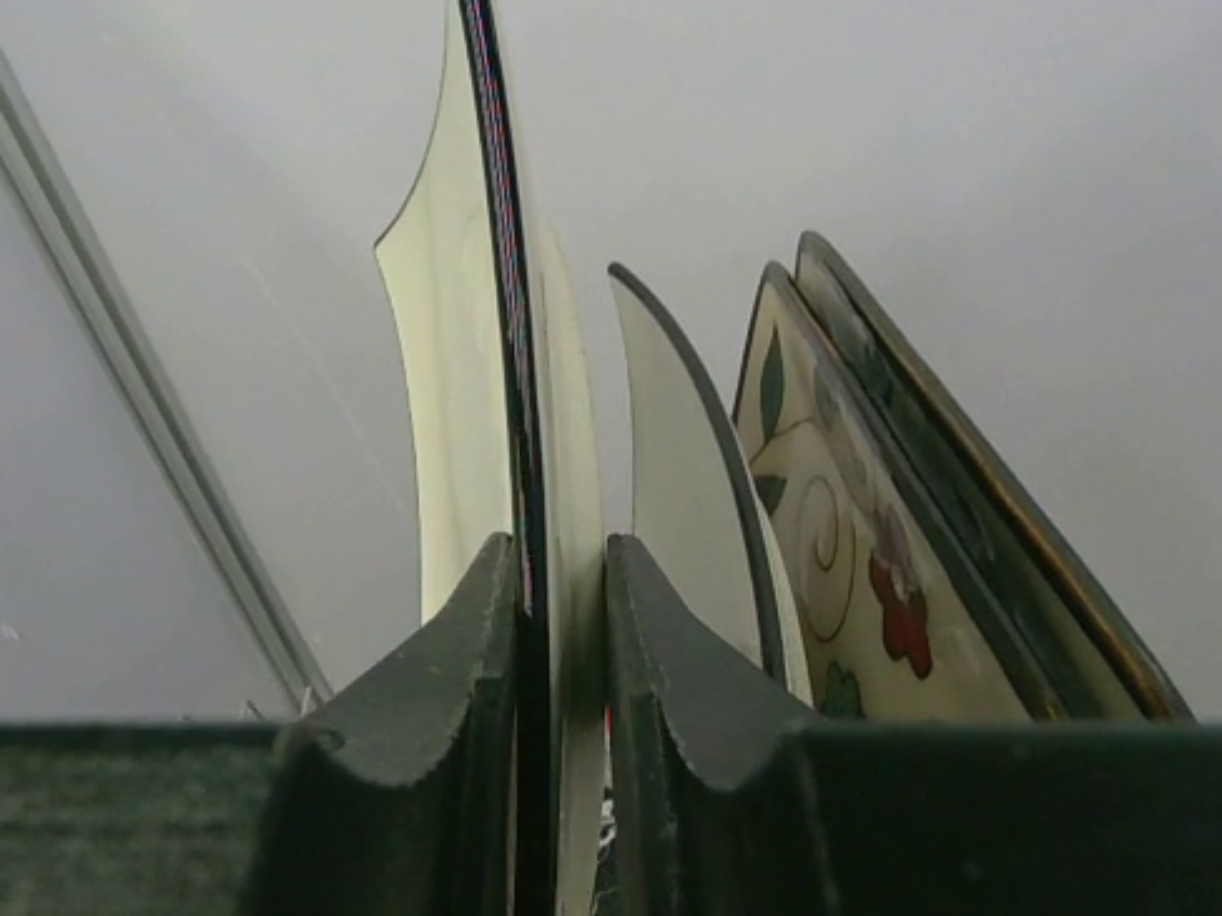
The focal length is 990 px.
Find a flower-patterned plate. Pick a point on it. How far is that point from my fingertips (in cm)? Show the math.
Where the fingertips would meet: at (565, 558), depth ~ 14.9 cm
Flower-patterned plate: at (1095, 656), depth ~ 14.8 cm
Forward = object depth - fingertip depth = 14.8 - 14.9 = -0.1 cm
Right of the fingertips ~ 8.0 cm
Down from the fingertips ~ 1.5 cm
Total distance = sqrt(forward**2 + right**2 + down**2) = sqrt((-0.1)**2 + 8.0**2 + 1.5**2) = 8.1 cm
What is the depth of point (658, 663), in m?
0.093
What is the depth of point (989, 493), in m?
0.180
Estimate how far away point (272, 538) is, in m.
0.856
